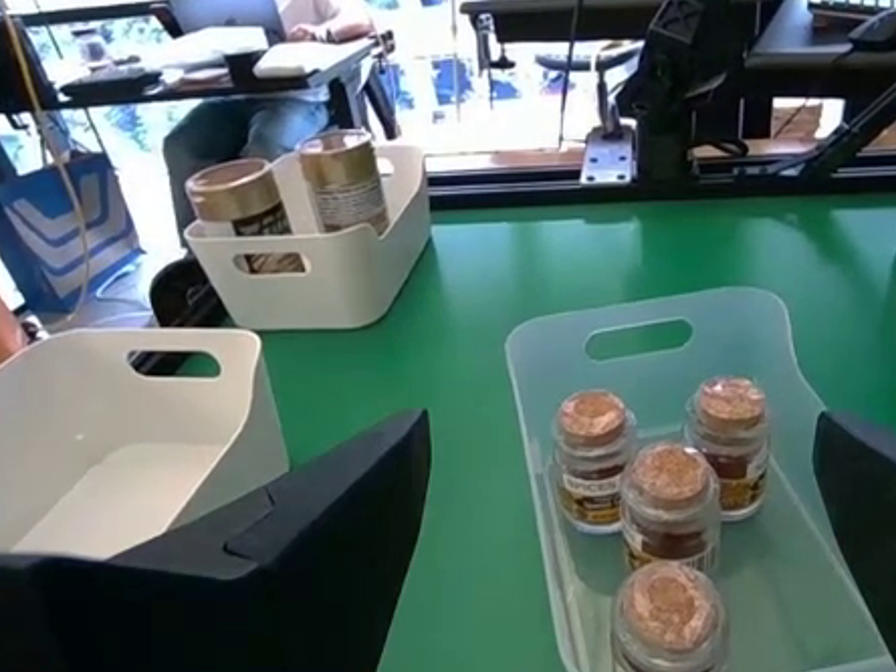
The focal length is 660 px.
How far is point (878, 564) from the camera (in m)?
0.087
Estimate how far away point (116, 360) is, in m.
0.362
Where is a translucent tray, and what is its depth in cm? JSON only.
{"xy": [806, 638], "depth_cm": 26.4}
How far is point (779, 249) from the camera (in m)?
0.542
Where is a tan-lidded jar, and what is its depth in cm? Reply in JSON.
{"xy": [594, 418], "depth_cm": 28.5}
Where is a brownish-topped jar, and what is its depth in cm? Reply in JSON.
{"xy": [725, 430], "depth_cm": 28.5}
